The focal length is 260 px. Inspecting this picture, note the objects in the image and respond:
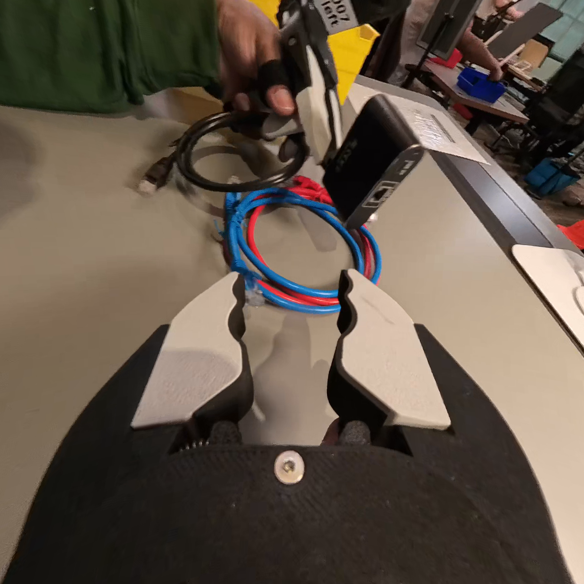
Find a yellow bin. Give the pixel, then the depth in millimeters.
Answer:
(349,52), 377 millimeters

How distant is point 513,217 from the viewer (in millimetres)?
405

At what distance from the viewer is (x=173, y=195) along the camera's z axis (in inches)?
9.21

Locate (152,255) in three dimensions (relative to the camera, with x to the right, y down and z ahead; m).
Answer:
(-0.106, -0.027, 0.195)

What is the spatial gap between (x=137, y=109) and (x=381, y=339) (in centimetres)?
36.5

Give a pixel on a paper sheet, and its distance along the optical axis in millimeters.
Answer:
(445,131), 542 millimeters

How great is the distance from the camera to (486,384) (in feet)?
0.698

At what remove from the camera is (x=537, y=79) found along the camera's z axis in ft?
11.018

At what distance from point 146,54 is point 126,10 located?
27 millimetres

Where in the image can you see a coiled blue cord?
(300, 288)

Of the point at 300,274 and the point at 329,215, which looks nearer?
the point at 300,274

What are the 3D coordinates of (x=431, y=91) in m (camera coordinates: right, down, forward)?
(1.084, -1.559, 1.964)

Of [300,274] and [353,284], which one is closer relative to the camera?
[353,284]

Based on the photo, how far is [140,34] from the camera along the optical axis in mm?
226

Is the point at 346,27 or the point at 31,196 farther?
the point at 346,27

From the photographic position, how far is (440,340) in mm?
226

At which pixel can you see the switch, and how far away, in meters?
(369, 164), 0.175 meters

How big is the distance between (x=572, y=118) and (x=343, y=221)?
420.5cm

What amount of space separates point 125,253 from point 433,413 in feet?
0.692

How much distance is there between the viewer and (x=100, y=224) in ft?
0.649

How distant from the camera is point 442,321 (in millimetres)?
239
